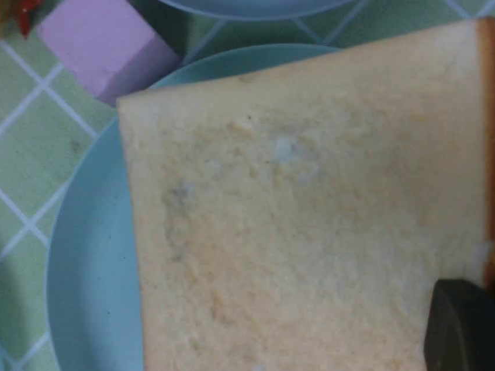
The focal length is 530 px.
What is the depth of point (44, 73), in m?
0.244
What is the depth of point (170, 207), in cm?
13.3
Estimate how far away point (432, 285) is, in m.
0.109
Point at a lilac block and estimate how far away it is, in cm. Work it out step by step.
Location: (103, 42)
Edge pixels: (74, 75), (140, 15)
Size in pixels = √((140 - 74)² + (75 - 15)²) = 89 px
Real size ≈ 3.4 cm
Distance = focal length × real size / size in pixels = 530 × 3.4 / 89 = 20.2 cm
